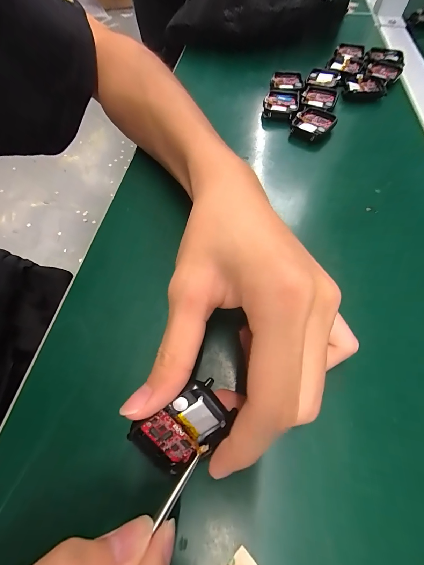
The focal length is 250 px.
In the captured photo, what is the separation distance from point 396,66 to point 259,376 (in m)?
0.433

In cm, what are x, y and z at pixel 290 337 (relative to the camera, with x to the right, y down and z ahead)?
(3.0, 2.1, 9.5)

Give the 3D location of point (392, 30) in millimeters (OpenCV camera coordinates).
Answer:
(284, -397, 391)

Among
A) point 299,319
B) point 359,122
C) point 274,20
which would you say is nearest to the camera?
point 299,319

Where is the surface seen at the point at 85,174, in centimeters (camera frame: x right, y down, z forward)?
(-68.4, -58.4, 134.0)

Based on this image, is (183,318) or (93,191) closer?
(183,318)

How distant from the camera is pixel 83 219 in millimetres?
1206

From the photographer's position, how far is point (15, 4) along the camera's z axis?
0.190 meters

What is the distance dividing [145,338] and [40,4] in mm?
284

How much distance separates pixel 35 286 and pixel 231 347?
32.1 cm

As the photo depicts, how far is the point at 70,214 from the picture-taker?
4.035 feet

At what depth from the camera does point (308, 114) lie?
0.860ft

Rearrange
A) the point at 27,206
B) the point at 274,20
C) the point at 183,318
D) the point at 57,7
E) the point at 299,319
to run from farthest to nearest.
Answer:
1. the point at 27,206
2. the point at 274,20
3. the point at 57,7
4. the point at 183,318
5. the point at 299,319

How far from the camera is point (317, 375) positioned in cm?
11.0

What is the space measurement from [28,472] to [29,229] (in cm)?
135.0

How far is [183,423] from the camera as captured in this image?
0.123 metres

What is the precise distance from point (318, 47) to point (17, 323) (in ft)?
1.859

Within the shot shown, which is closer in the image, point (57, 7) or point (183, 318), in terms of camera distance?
point (183, 318)

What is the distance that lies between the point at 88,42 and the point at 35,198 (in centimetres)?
131.5

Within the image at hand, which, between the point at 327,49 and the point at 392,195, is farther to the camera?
the point at 327,49

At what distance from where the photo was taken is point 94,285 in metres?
0.177

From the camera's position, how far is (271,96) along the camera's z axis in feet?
0.928

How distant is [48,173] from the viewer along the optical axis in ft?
4.514
